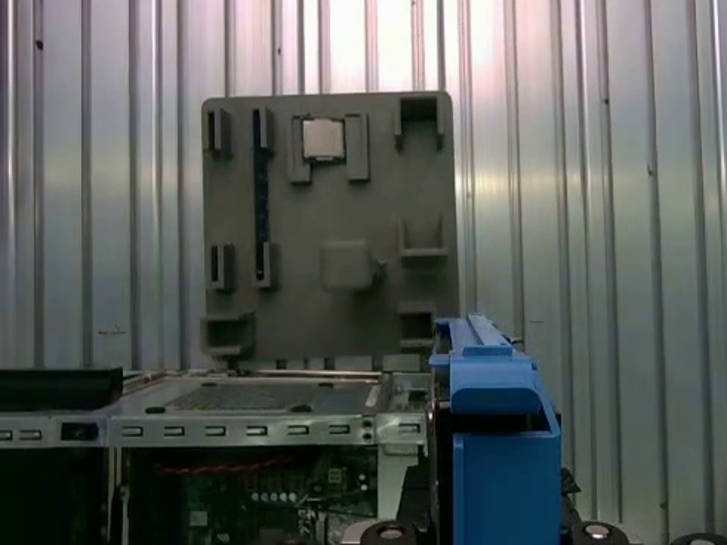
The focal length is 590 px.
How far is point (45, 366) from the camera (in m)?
0.482
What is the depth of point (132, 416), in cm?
31.3
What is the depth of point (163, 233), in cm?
49.0
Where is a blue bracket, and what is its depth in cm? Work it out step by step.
Location: (505, 474)
Edges: (454, 448), (560, 436)
Apparent span = √((560 − 454)² + (448 − 436)²) = 107 px
Physical span ≈ 2.1 cm
Depth = focal length × physical span / apparent span = 590 × 2.1 / 107 = 11.6 cm
